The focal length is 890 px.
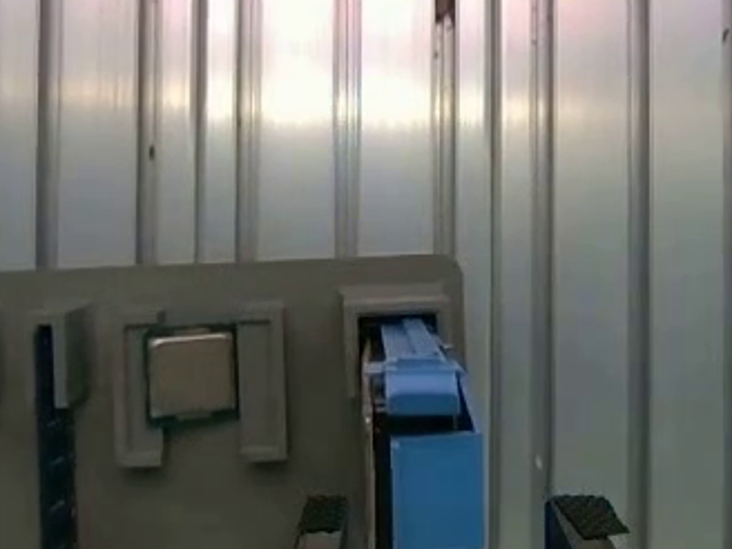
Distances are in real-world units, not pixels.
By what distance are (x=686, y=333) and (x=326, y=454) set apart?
0.15 metres

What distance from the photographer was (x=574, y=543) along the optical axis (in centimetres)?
13.8

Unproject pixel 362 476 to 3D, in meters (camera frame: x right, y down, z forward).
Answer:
(-0.001, 0.078, 0.354)

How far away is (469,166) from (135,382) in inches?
6.12

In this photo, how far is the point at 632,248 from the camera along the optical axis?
363 millimetres

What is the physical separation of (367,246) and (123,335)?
0.10 metres

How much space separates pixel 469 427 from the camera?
206 mm

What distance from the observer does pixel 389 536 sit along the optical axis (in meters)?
0.20

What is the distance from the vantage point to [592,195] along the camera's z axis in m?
0.36

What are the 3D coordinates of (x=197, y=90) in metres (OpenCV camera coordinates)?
(-0.068, -0.075, 0.359)

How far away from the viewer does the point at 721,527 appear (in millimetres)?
368

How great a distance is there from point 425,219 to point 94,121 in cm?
13.9

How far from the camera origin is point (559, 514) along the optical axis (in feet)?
0.49

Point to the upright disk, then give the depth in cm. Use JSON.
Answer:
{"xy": [434, 487], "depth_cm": 20.2}

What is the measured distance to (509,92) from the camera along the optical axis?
356mm
